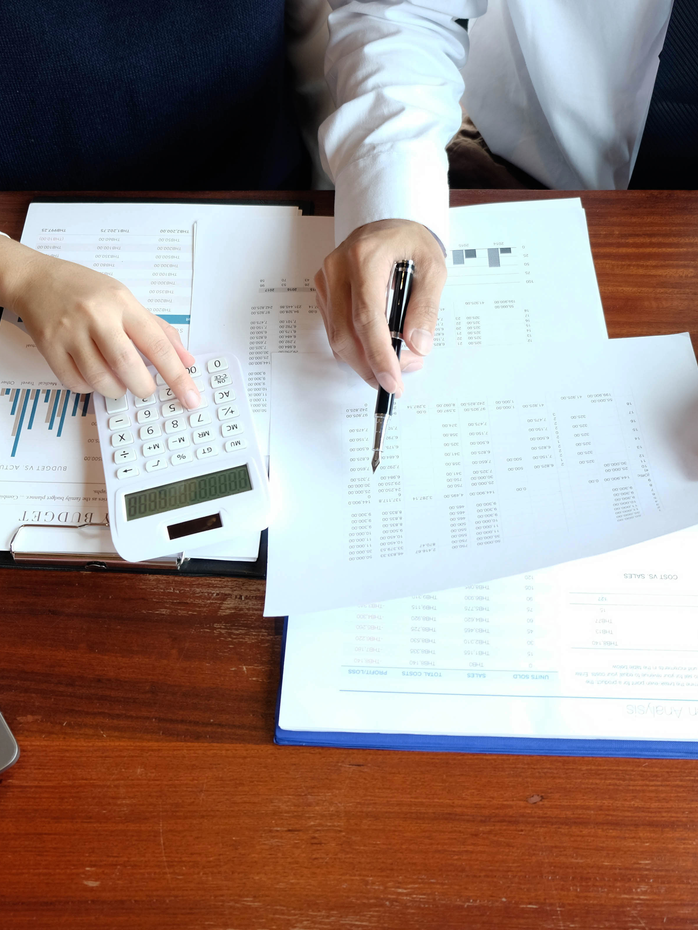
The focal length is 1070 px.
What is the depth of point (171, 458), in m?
0.696
